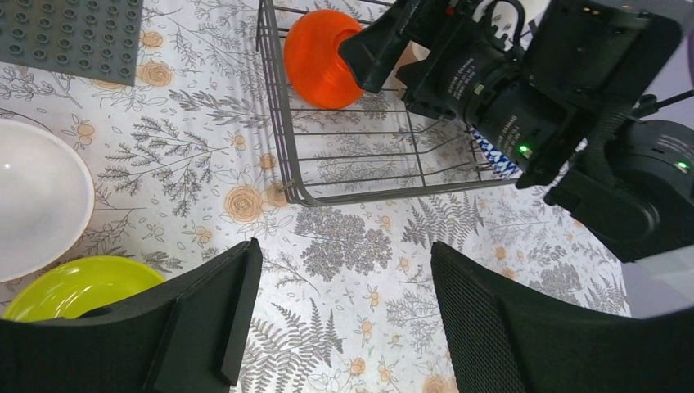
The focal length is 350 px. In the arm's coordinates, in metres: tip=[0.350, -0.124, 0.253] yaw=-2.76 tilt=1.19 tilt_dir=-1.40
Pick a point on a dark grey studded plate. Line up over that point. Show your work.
Dark grey studded plate: at (73, 37)
Where the gripper would land: (235, 274)
Offset right in the picture ≈ -0.169 m
Offset up in the picture ≈ 0.210 m
Picture right, in the arm's axes = (cos(yaw), sin(yaw)) = (cos(-2.76), sin(-2.76)) = (-0.928, -0.372)
Picture up, in the arm's axes = (-sin(yaw), cos(yaw)) = (0.372, -0.928)
Move = offset right × picture right + offset up × picture up = -0.169 × (-0.928, -0.372) + 0.210 × (0.372, -0.928) = (0.235, -0.132) m
New position = tip + move = (0.350, -0.124) + (0.235, -0.132) = (0.585, -0.256) m
Distance to move = √(0.235² + (-0.132)²) = 0.270 m
Lined up already (within 0.02 m)? 0.270 ≥ 0.02, so no
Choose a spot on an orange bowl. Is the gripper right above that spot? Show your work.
Orange bowl: at (319, 74)
Where the gripper would land: (235, 274)
Offset right in the picture ≈ 0.058 m
Offset up in the picture ≈ 0.211 m
Picture right, in the arm's axes = (cos(yaw), sin(yaw)) = (cos(-2.76), sin(-2.76)) = (-0.928, -0.372)
Picture up, in the arm's axes = (-sin(yaw), cos(yaw)) = (0.372, -0.928)
Move = offset right × picture right + offset up × picture up = 0.058 × (-0.928, -0.372) + 0.211 × (0.372, -0.928) = (0.025, -0.217) m
New position = tip + move = (0.350, -0.124) + (0.025, -0.217) = (0.375, -0.341) m
Distance to move = √(0.025² + (-0.217)²) = 0.218 m
Lined up (within 0.02 m)? 0.218 ≥ 0.02, so no
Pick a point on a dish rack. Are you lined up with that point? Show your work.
Dish rack: at (365, 153)
Where the gripper would land: (235, 274)
Offset right in the picture ≈ 0.152 m
Offset up in the picture ≈ 0.160 m
Picture right, in the arm's axes = (cos(yaw), sin(yaw)) = (cos(-2.76), sin(-2.76)) = (-0.928, -0.372)
Picture up, in the arm's axes = (-sin(yaw), cos(yaw)) = (0.372, -0.928)
Move = offset right × picture right + offset up × picture up = 0.152 × (-0.928, -0.372) + 0.160 × (0.372, -0.928) = (-0.082, -0.205) m
New position = tip + move = (0.350, -0.124) + (-0.082, -0.205) = (0.268, -0.329) m
Distance to move = √((-0.082)² + (-0.205)²) = 0.221 m
Lined up (within 0.02 m)? 0.221 ≥ 0.02, so no
